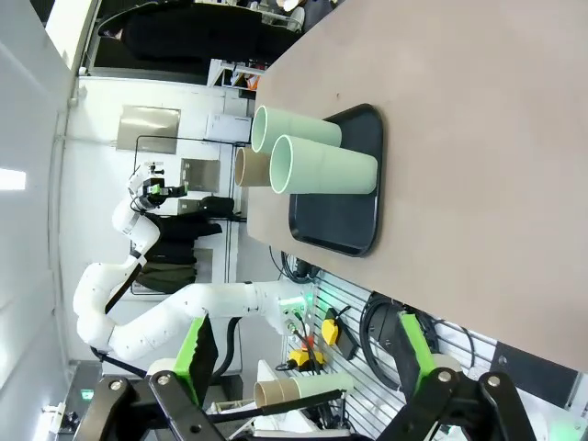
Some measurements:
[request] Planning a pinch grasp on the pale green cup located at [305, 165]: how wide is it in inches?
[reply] 2.9 inches
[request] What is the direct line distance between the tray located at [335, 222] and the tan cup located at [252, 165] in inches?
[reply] 8.3 inches
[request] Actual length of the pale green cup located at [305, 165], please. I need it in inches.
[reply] 6.7 inches
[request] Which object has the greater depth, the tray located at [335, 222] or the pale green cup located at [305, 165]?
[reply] the tray
